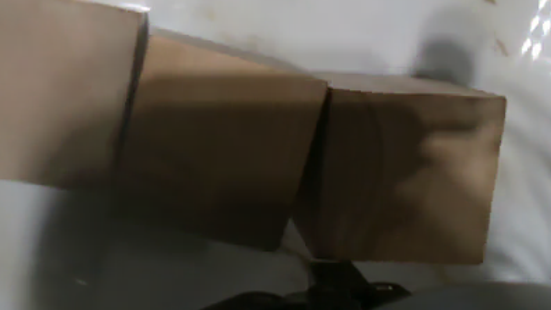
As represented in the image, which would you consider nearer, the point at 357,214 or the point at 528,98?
the point at 357,214

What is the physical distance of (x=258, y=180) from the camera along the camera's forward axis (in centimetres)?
20.2

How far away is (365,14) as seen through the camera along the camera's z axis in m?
0.254

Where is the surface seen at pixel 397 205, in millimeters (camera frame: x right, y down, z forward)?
(39, 16, 208)

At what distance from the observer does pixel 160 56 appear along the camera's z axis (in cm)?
18.7

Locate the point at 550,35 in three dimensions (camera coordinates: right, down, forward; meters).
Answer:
(0.114, -0.050, 0.270)

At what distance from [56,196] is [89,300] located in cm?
4.8

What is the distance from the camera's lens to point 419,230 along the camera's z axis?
0.211 m

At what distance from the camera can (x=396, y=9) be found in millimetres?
256

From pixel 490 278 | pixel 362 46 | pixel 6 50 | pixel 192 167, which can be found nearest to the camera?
pixel 6 50

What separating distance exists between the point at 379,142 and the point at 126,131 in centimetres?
8.0

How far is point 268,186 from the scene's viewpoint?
0.665ft

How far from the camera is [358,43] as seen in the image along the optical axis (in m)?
0.257

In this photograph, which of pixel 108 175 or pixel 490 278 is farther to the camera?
pixel 490 278

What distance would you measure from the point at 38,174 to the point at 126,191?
0.027 m

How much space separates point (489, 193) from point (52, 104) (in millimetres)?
142

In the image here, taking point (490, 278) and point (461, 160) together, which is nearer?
point (461, 160)

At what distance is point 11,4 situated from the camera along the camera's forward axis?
17.4cm

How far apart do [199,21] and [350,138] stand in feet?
0.272

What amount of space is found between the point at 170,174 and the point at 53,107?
0.134ft

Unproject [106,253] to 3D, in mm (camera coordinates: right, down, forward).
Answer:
(-71, 41, 260)

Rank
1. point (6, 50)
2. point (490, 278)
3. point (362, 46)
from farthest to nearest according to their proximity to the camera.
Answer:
point (490, 278)
point (362, 46)
point (6, 50)

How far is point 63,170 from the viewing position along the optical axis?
0.188 metres
